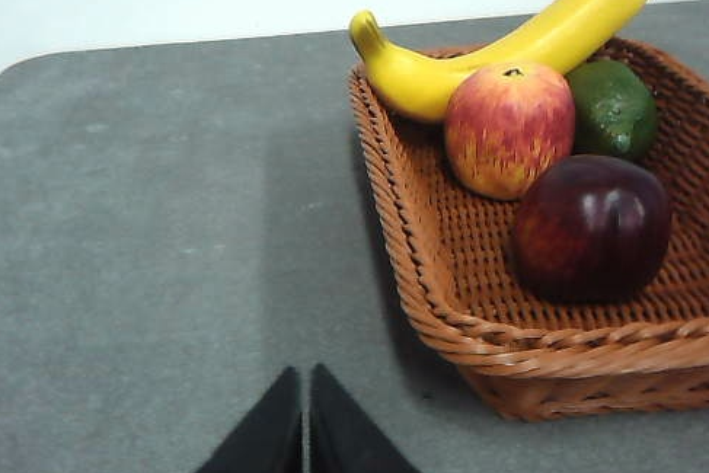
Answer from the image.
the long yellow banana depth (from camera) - 406 mm
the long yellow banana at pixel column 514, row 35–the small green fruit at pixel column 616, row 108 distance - 81 mm
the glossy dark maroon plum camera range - 262 mm
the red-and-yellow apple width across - 67 mm
